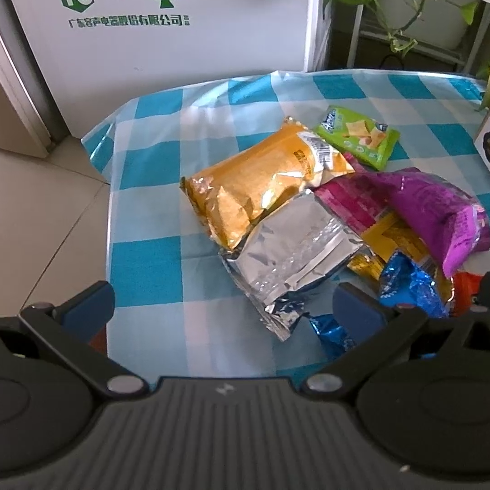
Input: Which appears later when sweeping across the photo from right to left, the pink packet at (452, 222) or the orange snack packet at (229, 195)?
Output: the orange snack packet
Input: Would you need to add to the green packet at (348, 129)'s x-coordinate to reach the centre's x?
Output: no
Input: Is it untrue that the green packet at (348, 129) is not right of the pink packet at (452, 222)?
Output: no
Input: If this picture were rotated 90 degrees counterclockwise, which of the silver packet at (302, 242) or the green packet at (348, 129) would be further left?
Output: the green packet
